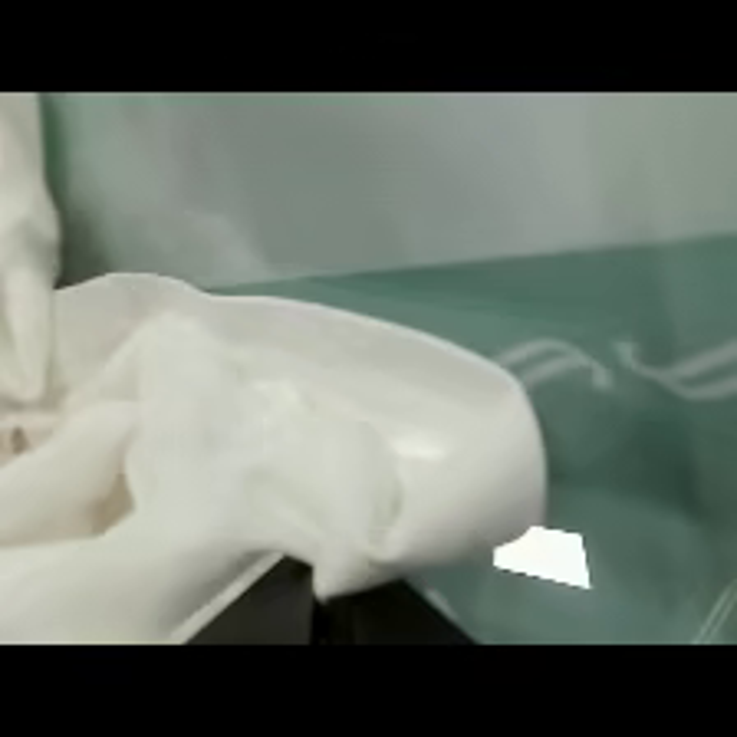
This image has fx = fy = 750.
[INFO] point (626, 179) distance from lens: 0.123 metres
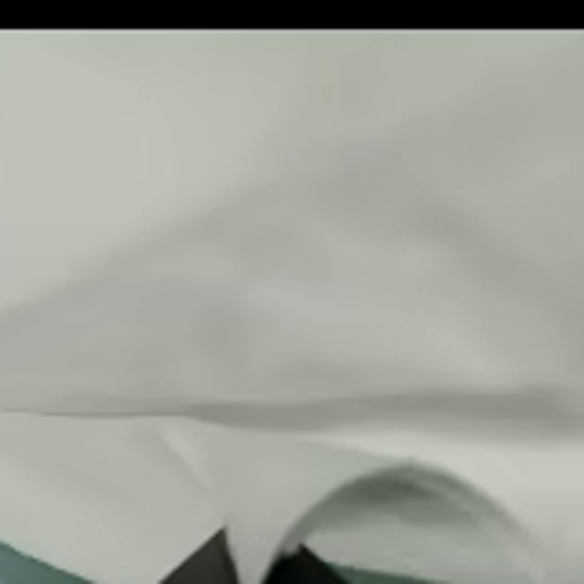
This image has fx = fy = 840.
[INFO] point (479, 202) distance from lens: 0.223 metres
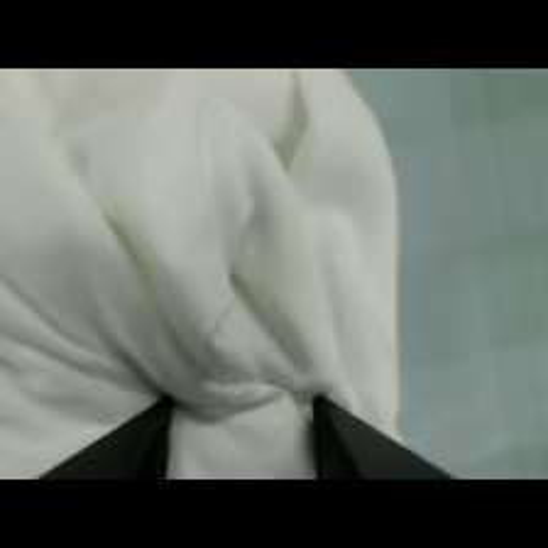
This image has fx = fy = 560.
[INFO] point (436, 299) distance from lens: 0.211 metres
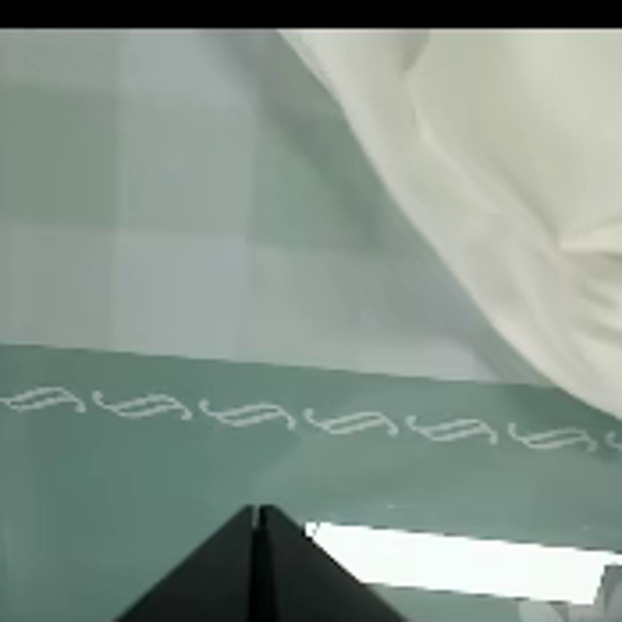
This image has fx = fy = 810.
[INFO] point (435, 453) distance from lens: 0.307 metres
